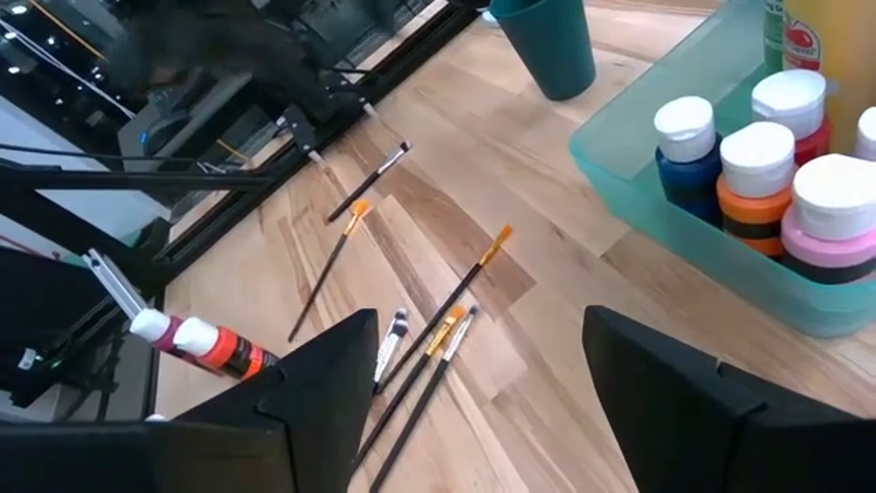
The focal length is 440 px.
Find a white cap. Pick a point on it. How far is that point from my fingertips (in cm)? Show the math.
Where the fingertips would meet: at (489, 321), depth ≈ 10.9 cm
White cap: at (686, 115), depth ≈ 21.8 cm
Ahead = object depth - fingertip depth = 21.8 - 10.9 = 10.9 cm
Right of the fingertips ≈ 10.9 cm
Down from the fingertips ≈ -8.3 cm
Distance = √(ahead² + right² + down²) = √(10.9² + 10.9² + (-8.3)²) = 17.5 cm
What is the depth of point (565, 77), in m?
0.422
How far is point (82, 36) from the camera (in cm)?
272.2
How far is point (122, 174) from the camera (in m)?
0.580
